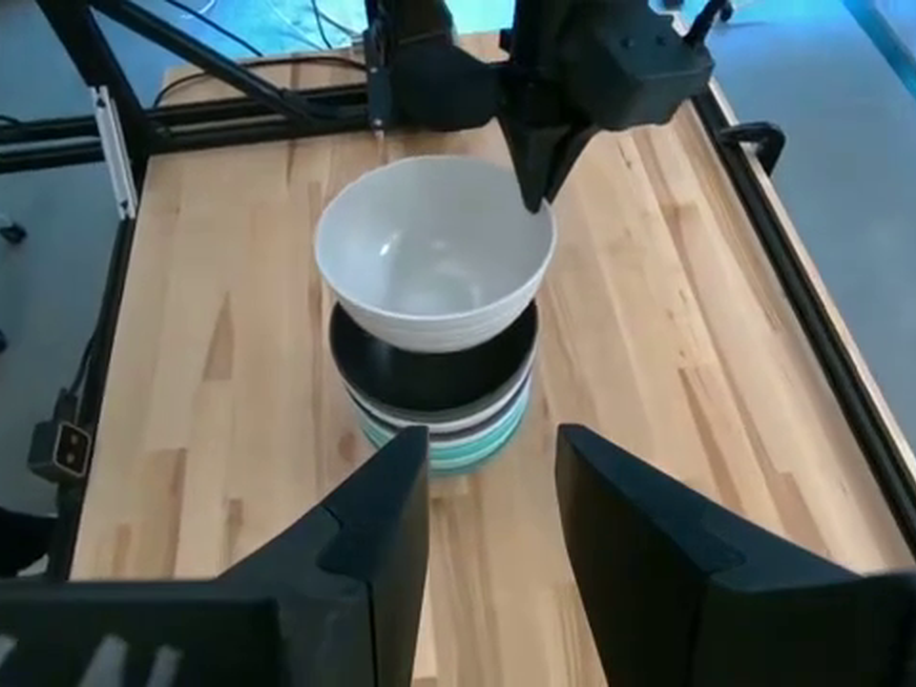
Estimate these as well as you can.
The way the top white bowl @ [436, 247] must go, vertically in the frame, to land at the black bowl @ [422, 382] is down.
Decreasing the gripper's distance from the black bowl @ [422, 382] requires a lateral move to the left.
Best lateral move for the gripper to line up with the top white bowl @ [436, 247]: left.
